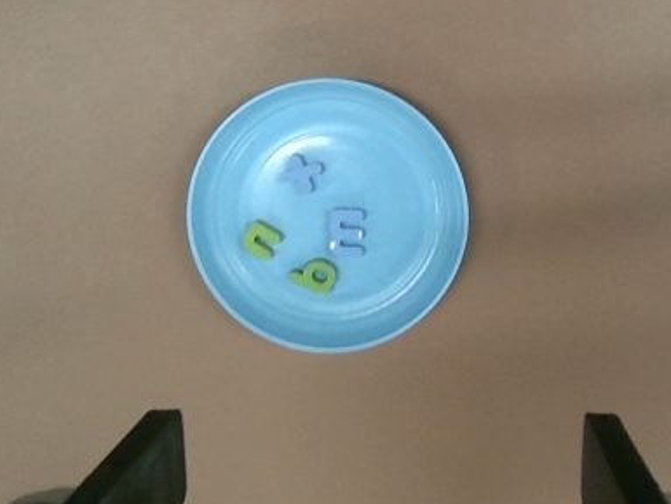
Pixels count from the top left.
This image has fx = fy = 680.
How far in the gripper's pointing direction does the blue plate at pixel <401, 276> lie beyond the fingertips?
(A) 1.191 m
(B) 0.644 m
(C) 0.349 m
C
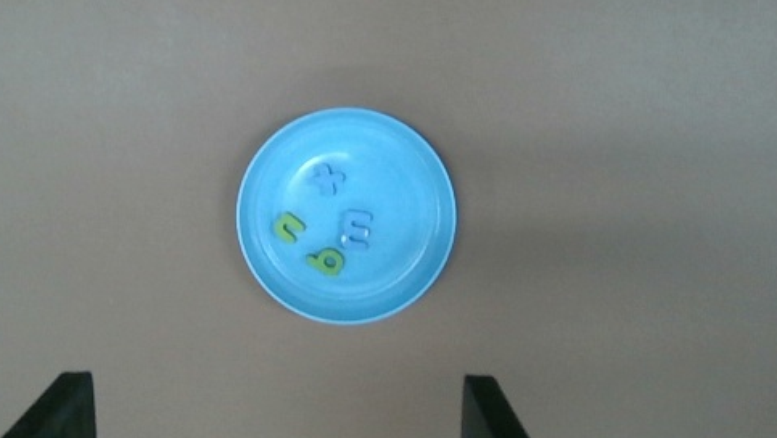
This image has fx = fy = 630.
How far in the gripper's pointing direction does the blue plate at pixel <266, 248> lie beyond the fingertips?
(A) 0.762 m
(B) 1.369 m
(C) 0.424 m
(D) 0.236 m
C
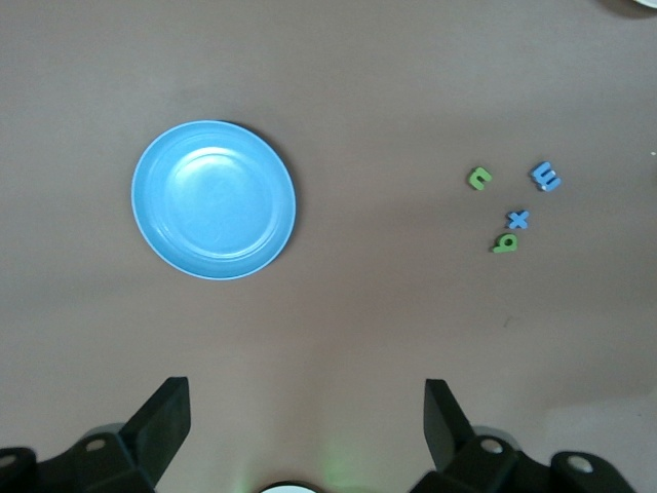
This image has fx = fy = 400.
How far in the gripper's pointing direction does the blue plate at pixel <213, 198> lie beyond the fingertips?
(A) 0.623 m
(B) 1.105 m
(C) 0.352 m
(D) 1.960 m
C
